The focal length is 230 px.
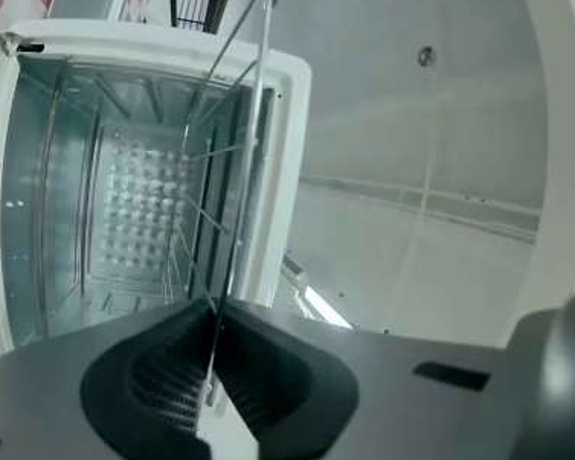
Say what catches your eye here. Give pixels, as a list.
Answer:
- toaster oven [115,206]
- wire rack [241,115]

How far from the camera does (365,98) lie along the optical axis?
342.3 cm

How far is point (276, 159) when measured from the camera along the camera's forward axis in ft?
0.577

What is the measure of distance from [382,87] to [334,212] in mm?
2061

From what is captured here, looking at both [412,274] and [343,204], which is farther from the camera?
[343,204]

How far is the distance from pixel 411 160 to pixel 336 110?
1910 mm

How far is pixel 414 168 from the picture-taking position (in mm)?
2792

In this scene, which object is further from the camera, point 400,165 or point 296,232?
point 296,232

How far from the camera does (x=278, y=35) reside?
16.012 ft

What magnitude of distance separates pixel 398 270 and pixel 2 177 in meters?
3.179

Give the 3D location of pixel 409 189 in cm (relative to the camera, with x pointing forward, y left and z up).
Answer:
(264.4, -141.0, 41.8)

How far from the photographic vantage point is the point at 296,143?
0.585 feet

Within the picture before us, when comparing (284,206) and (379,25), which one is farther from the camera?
(379,25)

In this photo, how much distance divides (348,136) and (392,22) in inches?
76.82

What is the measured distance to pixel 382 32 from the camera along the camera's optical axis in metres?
2.926

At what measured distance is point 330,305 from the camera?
296.9cm

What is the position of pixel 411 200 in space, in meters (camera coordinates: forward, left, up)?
(2.665, -1.428, 0.301)

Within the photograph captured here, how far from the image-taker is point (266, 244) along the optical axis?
0.187 metres
